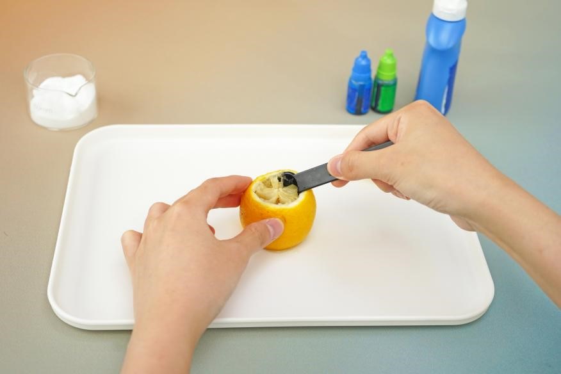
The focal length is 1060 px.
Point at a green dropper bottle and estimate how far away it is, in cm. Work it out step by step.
Pixel: (385, 84)
Opposite edges: (381, 112), (389, 49)
Size in the image = √((389 - 381)² + (112 - 49)²) = 64 px
True size ≈ 6.6 cm
Depth = focal length · true size / size in the image = 1060 · 6.6 / 64 = 109.3 cm
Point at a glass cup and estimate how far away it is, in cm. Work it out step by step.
Pixel: (61, 91)
Opposite edges: (48, 55), (74, 128)
Size in the image = √((74 - 48)² + (128 - 55)²) = 77 px
True size ≈ 8.0 cm
Depth = focal length · true size / size in the image = 1060 · 8.0 / 77 = 110.1 cm
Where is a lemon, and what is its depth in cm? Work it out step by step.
Pixel: (279, 208)
Opposite edges: (249, 186), (309, 231)
Size in the image = √((309 - 249)² + (231 - 186)²) = 75 px
True size ≈ 6.6 cm
Depth = focal length · true size / size in the image = 1060 · 6.6 / 75 = 93.3 cm
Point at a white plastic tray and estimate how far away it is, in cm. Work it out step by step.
Pixel: (275, 288)
Opposite edges: (66, 202), (489, 275)
Size in the image = √((489 - 66)² + (275 - 202)²) = 429 px
True size ≈ 38.8 cm
Depth = focal length · true size / size in the image = 1060 · 38.8 / 429 = 95.9 cm
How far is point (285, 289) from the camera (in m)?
0.912
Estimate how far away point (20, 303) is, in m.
0.906
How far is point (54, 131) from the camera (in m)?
1.085
